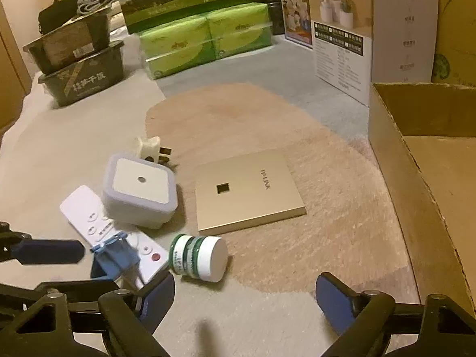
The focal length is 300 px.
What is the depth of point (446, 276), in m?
0.132
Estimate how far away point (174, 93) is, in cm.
46.1
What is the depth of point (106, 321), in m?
0.076
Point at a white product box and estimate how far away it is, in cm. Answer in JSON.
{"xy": [372, 30], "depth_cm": 28.1}
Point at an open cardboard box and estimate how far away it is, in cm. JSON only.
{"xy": [428, 200], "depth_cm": 15.4}
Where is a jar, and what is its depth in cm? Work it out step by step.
Pixel: (199, 253)
Edge pixels: (169, 256), (227, 260)
Size in the image = √((227 - 169)² + (260 - 256)²) = 58 px
Real size ≈ 4.1 cm
Distance = focal length · real size / size in the image = 300 · 4.1 / 58 = 21.2 cm
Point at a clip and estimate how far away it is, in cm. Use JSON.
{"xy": [114, 255], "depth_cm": 19.6}
